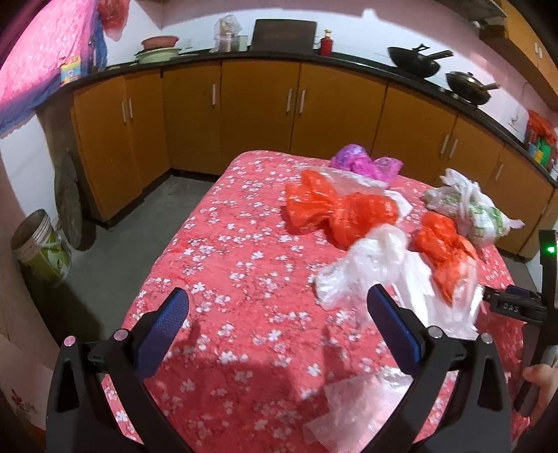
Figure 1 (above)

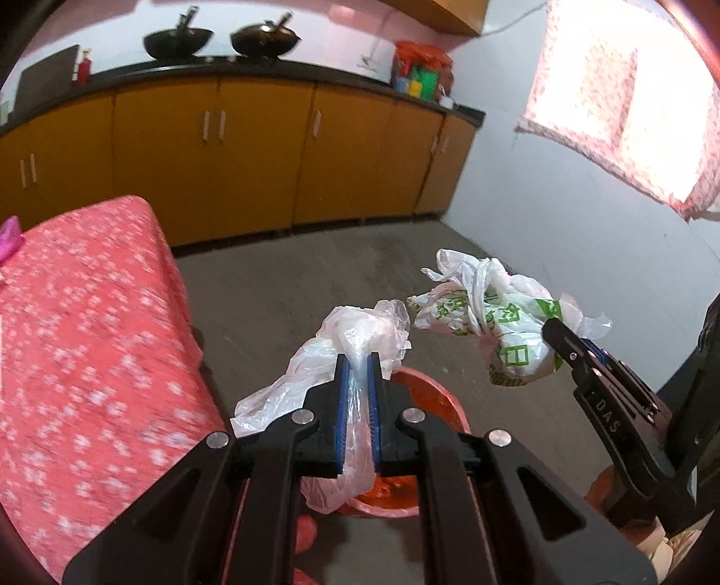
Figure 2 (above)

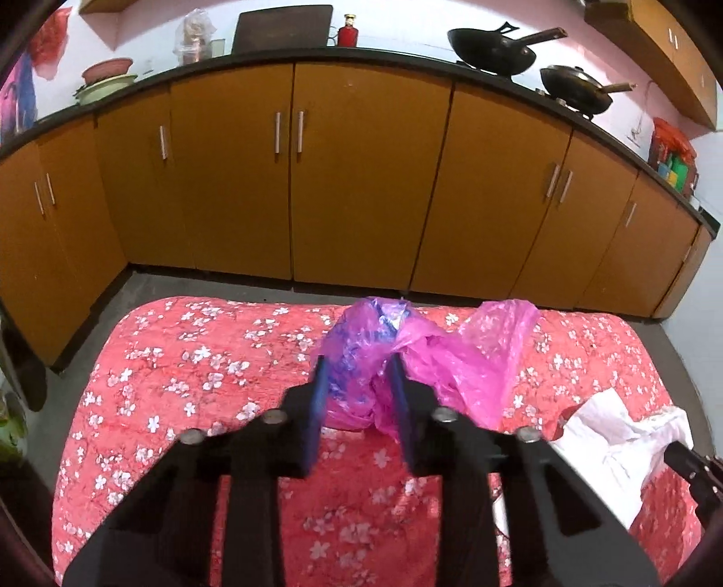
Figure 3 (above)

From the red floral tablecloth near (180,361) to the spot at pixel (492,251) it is 33.9in.
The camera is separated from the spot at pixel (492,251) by 31.6in.
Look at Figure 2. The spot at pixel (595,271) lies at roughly 45.0in from the camera.
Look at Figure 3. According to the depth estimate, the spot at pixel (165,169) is 25.1in from the camera.
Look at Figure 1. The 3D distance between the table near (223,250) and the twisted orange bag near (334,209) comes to 5.1in.
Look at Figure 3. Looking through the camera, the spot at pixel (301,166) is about 25.8in away.
